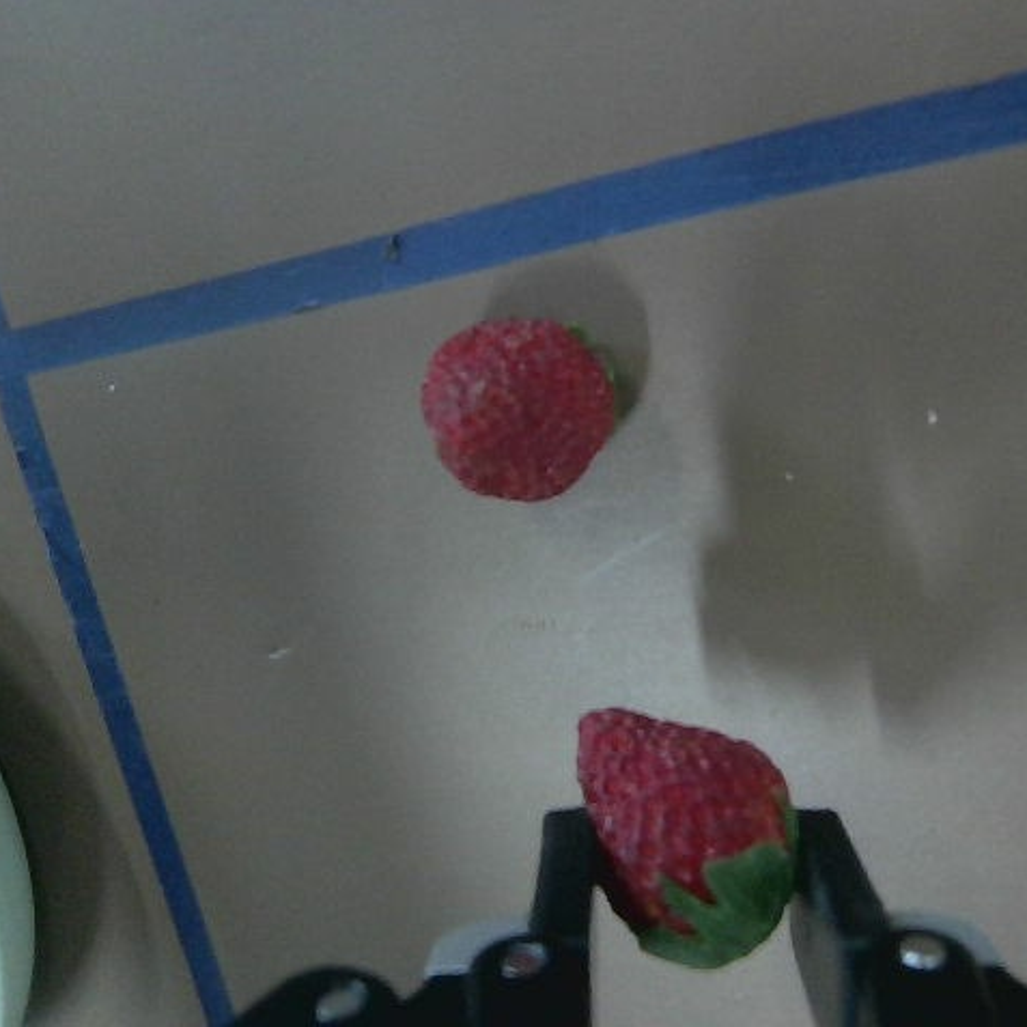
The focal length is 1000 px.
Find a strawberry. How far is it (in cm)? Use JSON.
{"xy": [692, 812], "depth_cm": 14.1}
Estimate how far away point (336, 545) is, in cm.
20.0
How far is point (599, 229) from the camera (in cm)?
16.7
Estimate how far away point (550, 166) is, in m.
0.167
